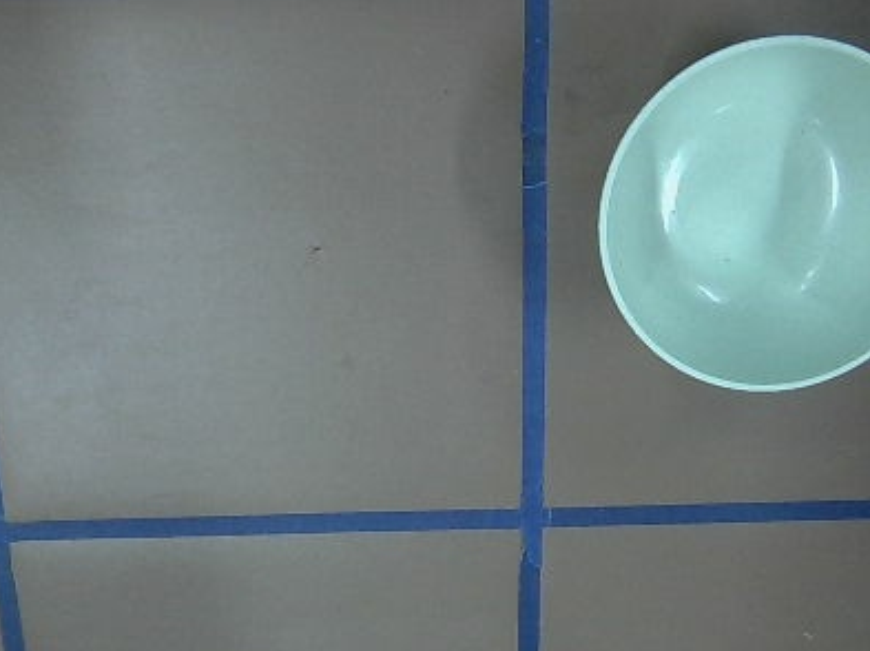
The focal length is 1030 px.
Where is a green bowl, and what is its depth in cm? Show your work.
Location: (780, 193)
Edge pixels: (778, 36), (778, 388)
Span in pixels = 388 - 36 = 352 px
Physical span ≈ 13.5 cm
Depth = focal length * physical span / span in pixels = 1030 * 13.5 / 352 = 39.5 cm
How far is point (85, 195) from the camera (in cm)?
42.9
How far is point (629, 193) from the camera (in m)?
0.417
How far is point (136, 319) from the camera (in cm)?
44.6
